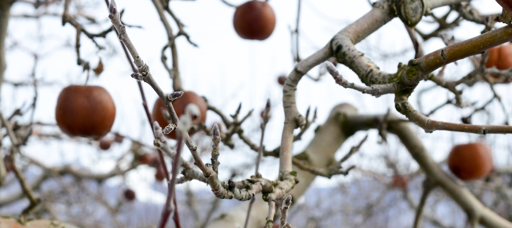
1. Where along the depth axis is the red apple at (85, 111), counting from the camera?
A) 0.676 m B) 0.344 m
A
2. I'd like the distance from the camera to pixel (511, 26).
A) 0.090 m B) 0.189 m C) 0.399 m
C
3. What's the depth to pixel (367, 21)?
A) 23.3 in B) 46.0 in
A
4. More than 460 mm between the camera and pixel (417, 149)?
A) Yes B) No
A
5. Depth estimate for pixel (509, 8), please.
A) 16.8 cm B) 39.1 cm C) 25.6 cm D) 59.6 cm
B
